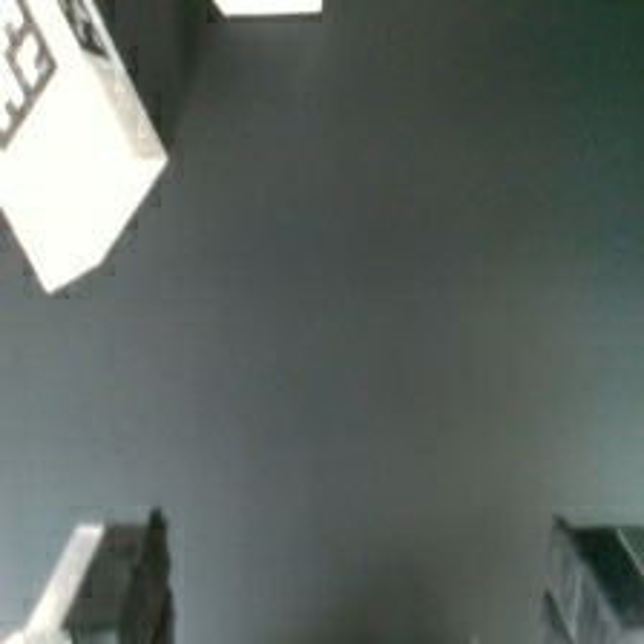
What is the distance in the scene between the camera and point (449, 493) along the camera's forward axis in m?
0.16

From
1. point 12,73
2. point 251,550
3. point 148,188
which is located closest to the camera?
point 12,73

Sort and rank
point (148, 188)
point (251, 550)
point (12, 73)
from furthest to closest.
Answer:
1. point (251, 550)
2. point (148, 188)
3. point (12, 73)

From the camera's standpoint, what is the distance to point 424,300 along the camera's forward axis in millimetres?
152

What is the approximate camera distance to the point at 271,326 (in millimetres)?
151

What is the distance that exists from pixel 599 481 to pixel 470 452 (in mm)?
47

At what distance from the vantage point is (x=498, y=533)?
0.532 ft

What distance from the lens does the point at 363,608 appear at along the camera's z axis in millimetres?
163

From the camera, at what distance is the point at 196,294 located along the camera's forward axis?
0.15 metres

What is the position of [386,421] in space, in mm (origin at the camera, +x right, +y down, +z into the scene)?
(21, 20, 156)

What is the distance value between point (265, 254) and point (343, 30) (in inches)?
1.84

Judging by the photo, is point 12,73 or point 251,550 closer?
point 12,73

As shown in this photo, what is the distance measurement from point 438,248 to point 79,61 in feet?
0.35

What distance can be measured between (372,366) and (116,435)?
0.09 metres

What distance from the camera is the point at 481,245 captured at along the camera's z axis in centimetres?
15.1

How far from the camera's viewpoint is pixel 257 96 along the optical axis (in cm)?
14.3

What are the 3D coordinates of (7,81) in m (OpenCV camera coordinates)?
(-0.077, -0.032, 0.109)

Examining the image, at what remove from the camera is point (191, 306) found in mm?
150

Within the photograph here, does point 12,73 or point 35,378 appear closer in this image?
point 12,73

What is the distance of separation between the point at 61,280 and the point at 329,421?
0.08 metres

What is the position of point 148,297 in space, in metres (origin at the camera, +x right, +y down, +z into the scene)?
(-0.058, -0.004, 0.149)

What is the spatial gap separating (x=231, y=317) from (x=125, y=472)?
48 mm

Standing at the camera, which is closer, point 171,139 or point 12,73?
point 12,73
